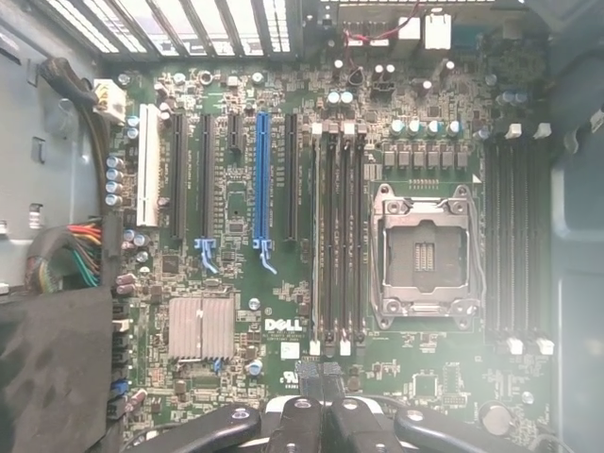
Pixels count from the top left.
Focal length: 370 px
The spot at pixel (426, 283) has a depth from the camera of 26.5 centimetres.
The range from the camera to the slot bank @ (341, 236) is 26.8 centimetres.
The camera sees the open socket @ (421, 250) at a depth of 26.7 centimetres.
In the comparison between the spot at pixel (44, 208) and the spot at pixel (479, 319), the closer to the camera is the spot at pixel (44, 208).
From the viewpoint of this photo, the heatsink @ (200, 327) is 26.1 centimetres away.
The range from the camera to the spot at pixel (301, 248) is 27.0 centimetres.
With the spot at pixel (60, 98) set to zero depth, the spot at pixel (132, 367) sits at 3.5 centimetres.
